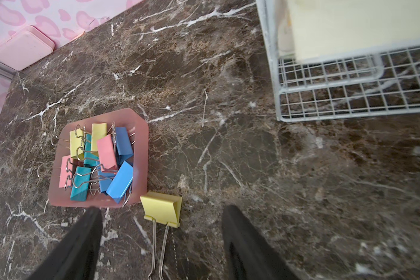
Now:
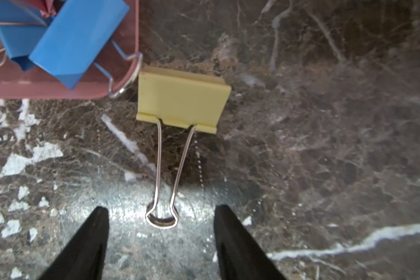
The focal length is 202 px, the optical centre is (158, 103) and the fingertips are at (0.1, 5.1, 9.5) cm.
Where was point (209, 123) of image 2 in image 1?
[174, 222]
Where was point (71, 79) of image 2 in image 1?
[117, 199]
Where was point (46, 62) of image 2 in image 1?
[110, 193]
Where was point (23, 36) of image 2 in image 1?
[105, 183]
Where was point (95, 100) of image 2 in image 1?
[131, 208]
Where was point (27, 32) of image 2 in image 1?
[107, 181]
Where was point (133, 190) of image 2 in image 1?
[144, 260]
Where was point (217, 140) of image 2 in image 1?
[182, 232]
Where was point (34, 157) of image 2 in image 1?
[107, 237]
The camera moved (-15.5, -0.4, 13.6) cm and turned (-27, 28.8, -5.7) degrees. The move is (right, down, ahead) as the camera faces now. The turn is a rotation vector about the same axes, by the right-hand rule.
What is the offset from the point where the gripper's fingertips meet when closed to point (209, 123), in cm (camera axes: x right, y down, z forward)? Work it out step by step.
Match in image 1: (174, 222)
Lens distortion: small
With the camera's turn undone = (174, 222) rotated by (27, -28.8, 5.7) degrees = (63, 115)
Parallax in x = 63 − 209 = -146 px
Pixels from centre = 63 − 158 = -95 px
Depth = (focal length × move right − pixels from centre × move ahead) / parallax = (202 × (-15.5) − (-95) × 13.6) / (-146) = (-3131 − (-1292)) / (-146) = -1839 / (-146) = 12.6 cm
Right of the camera = (x − centre x) × depth / focal length = (209 − 158) × 12.6 / 202 = 3.2 cm
Down from the camera = (y − centre y) × depth / focal length = (123 − 103) × 12.6 / 202 = 1.2 cm
Offset = (right, down, depth) − fingertips = (3.2, 1.2, 12.6) − (0.1, 5.1, 9.5) = (3.1, -3.9, 3.1) cm
Between the fingers? no
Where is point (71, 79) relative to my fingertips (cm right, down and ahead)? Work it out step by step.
Match in image 1: (117, 199)
Lens distortion: small
With the camera's turn undone = (117, 199) rotated by (27, -28.8, 5.7) degrees = (-8, 96)
Parallax in x = -8 − 71 = -79 px
Pixels from centre = -8 − 158 = -166 px
Depth = (focal length × move right − pixels from centre × move ahead) / parallax = (202 × (-15.5) − (-166) × 13.6) / (-79) = (-3131 − (-2257.6)) / (-79) = -873.4 / (-79) = 11.1 cm
Right of the camera = (x − centre x) × depth / focal length = (71 − 158) × 11.1 / 202 = -4.8 cm
Down from the camera = (y − centre y) × depth / focal length = (79 − 103) × 11.1 / 202 = -1.3 cm
Offset = (right, down, depth) − fingertips = (-4.8, -1.3, 11.1) − (0.1, 5.1, 9.5) = (-4.9, -6.4, 1.6) cm
Between the fingers? no
